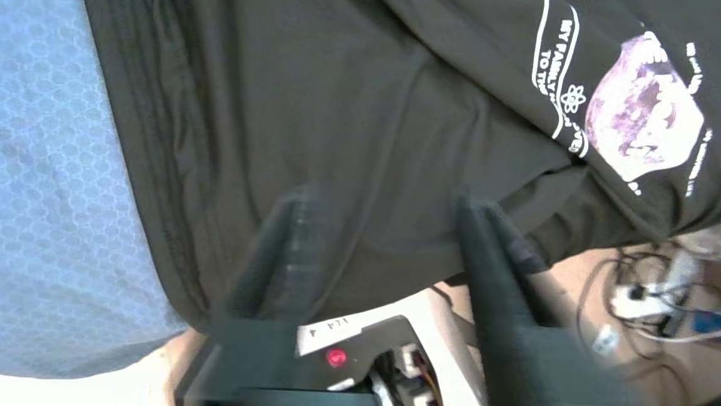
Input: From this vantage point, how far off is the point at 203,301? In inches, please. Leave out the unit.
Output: 9.2
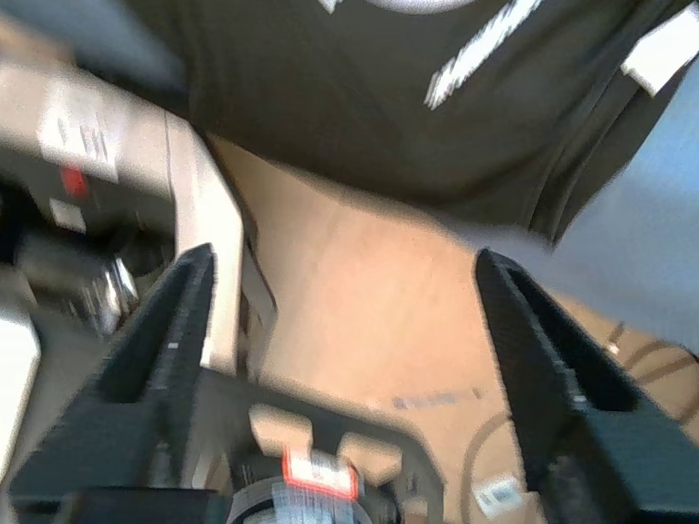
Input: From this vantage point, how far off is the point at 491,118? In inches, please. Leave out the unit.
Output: 11.2
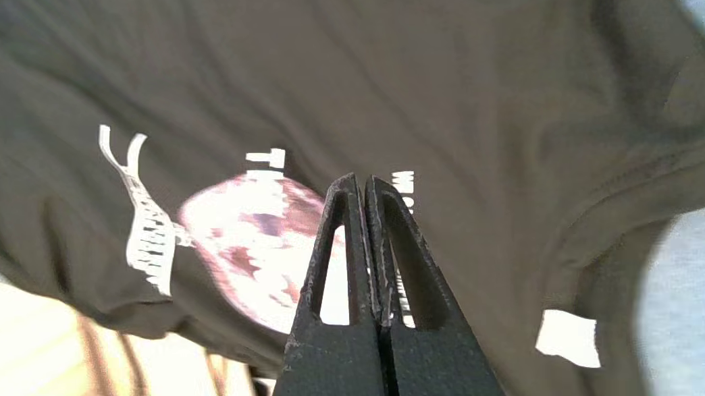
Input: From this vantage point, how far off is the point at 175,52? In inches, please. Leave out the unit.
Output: 10.3
